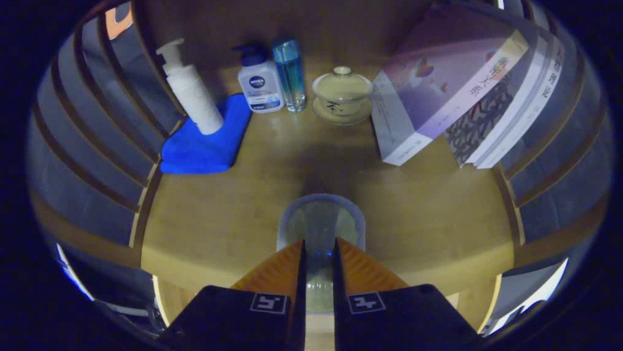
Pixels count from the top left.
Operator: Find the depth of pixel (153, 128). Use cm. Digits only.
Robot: 23.2
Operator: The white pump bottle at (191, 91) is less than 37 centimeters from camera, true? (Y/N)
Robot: Y.
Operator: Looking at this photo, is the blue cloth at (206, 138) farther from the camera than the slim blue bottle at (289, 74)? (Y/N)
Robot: Y.
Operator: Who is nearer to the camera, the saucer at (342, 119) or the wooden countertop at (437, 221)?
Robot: wooden countertop
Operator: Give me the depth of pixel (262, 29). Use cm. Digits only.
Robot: 18.8
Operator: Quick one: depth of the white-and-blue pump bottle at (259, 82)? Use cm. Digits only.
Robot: 24.3
